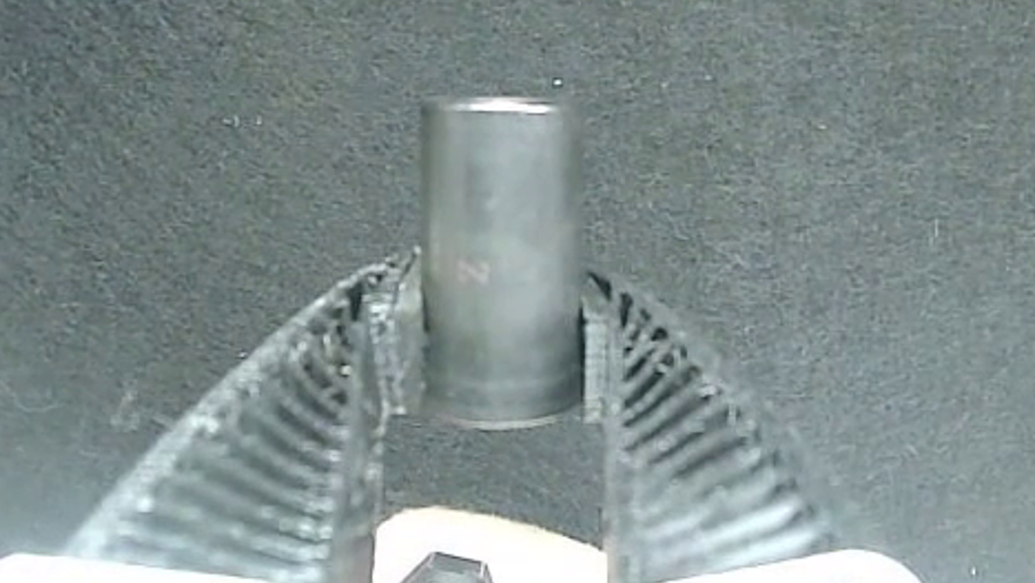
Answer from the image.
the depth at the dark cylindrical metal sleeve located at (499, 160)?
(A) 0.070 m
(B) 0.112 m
(B)
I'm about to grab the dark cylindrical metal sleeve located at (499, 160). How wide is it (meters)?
0.018 m.
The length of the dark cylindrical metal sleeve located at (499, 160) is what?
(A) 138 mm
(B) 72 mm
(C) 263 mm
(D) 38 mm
(D)
